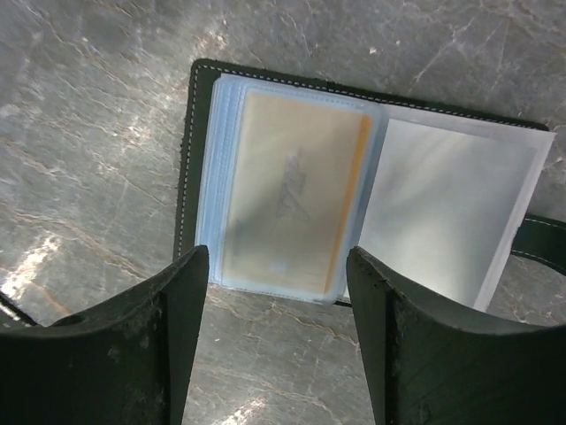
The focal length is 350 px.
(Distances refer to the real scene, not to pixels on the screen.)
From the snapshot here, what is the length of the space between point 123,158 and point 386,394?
0.145 metres

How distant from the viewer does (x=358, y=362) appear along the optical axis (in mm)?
192

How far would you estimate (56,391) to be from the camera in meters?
0.053

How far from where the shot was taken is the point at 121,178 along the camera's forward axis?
0.540 feet

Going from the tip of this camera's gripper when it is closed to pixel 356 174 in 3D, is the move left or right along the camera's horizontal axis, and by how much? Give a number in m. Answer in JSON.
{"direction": "right", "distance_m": 0.035}

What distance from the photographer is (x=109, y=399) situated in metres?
0.065

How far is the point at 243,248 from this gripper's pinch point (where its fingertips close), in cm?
2.1

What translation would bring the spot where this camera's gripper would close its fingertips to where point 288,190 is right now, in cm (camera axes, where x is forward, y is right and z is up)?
(0.6, 0.5, 2.8)

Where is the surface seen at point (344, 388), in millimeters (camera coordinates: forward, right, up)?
(198, 36, -100)

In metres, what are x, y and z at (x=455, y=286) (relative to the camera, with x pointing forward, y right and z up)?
(0.159, 0.080, -0.034)

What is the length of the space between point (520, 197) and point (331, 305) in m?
0.100

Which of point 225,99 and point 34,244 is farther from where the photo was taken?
point 34,244

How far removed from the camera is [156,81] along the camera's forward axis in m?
0.152

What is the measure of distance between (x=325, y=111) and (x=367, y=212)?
4.9 centimetres

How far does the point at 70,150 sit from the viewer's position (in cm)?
16.1

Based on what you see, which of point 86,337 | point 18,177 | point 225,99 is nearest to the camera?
point 86,337

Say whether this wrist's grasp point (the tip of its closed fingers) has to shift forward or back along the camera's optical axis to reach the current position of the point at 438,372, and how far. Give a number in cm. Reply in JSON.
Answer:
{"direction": "back", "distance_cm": 8.4}

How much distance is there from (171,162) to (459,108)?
0.133 m

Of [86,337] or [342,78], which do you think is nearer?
[86,337]

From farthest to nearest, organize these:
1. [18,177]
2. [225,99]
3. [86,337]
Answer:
[18,177] → [225,99] → [86,337]

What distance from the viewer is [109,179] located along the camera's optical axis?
16.5 centimetres

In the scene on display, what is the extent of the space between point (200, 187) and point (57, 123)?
7.2cm

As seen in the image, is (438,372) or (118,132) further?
(118,132)

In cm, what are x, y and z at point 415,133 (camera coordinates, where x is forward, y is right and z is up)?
(14.8, 5.7, 3.5)

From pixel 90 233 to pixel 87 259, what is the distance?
15 millimetres

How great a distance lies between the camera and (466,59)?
14.7 cm

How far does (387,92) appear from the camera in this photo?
0.152 metres
